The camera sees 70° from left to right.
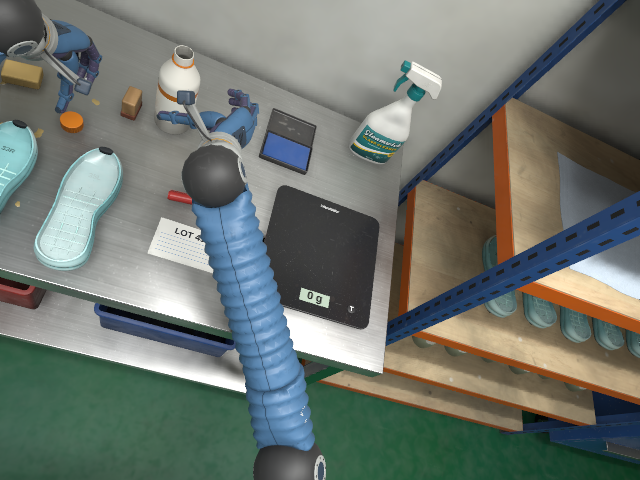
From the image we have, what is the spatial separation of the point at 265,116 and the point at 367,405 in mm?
1244

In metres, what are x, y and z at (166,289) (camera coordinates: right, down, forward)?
(-0.266, 0.086, 0.795)

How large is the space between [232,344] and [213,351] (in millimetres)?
104

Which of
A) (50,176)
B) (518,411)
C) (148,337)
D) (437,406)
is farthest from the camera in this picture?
(518,411)

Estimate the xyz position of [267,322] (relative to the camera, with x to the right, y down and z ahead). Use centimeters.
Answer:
(-7.6, 11.9, 66.3)

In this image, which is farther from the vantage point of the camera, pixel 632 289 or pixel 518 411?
pixel 518 411

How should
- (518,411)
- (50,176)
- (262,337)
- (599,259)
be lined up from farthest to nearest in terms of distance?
(518,411) → (599,259) → (50,176) → (262,337)

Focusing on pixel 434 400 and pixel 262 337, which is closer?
pixel 262 337

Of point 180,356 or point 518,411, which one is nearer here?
point 180,356

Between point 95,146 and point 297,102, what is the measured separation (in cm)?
46.3

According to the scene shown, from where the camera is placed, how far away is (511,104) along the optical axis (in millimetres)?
992

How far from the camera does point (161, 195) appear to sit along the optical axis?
0.864m

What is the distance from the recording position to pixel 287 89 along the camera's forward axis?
111.2cm

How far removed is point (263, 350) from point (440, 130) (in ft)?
2.470

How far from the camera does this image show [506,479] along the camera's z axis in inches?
74.91

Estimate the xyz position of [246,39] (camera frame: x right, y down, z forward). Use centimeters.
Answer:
(-16.1, -44.0, 100.7)

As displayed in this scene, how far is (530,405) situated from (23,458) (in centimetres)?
158.9

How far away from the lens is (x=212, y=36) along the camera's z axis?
101.5 centimetres

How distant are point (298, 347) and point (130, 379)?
94.2cm

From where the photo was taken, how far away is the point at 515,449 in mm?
1978

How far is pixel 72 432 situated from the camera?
140.7cm

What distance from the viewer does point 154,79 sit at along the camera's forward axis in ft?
3.169

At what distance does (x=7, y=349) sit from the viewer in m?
1.431
